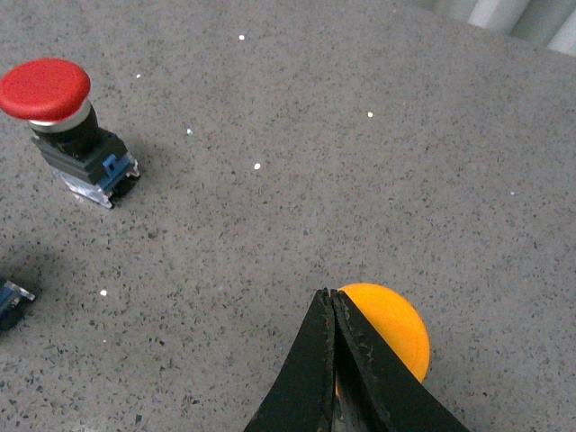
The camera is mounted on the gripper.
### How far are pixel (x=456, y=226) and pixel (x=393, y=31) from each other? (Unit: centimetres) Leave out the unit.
20.0

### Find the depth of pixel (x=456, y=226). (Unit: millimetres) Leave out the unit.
223

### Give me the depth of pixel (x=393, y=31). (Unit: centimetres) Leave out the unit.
32.1

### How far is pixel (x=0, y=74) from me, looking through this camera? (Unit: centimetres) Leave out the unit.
26.0

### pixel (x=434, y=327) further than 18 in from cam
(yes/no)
No

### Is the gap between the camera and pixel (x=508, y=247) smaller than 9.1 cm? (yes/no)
No

